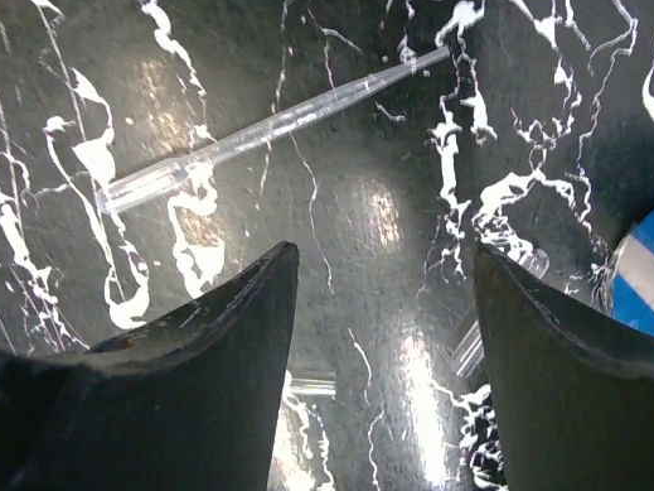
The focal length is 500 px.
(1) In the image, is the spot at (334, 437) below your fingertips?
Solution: yes
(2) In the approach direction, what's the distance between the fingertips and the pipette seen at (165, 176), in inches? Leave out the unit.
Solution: 2.3
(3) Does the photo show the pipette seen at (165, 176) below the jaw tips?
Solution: no
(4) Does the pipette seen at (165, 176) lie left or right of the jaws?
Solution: left
